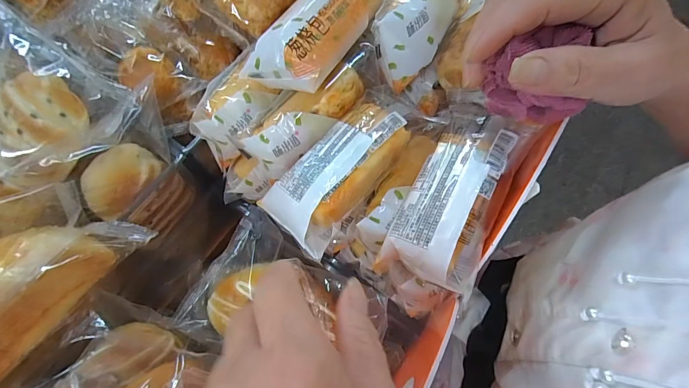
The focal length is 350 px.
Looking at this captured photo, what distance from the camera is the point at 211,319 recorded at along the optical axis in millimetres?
332

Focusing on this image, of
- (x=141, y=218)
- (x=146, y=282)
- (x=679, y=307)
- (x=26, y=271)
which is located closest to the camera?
(x=679, y=307)

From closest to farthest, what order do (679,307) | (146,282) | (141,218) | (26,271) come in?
(679,307) → (26,271) → (141,218) → (146,282)

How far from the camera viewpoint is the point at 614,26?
17.2cm

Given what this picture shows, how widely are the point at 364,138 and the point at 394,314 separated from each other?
163 mm

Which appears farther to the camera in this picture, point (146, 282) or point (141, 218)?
point (146, 282)

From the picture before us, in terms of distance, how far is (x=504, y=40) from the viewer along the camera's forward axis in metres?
0.178

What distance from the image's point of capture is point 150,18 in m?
0.273

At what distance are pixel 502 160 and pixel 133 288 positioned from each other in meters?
0.337

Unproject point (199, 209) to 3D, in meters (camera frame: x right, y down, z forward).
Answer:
(-0.148, 0.015, 0.359)

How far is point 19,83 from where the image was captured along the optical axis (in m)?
0.237

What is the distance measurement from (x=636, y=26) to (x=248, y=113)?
0.237m

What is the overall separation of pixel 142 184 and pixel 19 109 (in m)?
0.088

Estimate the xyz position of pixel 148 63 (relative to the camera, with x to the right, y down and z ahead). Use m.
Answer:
(-0.149, -0.099, 0.269)

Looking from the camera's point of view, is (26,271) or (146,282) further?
(146,282)

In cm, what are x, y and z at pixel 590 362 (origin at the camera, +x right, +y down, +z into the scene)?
(13.1, 9.0, 18.8)

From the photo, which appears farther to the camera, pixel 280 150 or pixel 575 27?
pixel 280 150

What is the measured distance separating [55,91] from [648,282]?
1.253 feet

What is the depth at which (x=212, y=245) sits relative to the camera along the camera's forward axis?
0.394 m

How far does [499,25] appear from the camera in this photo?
0.175m

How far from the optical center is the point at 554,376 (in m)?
0.208

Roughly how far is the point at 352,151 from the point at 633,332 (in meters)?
0.185

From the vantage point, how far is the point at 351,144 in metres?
0.246
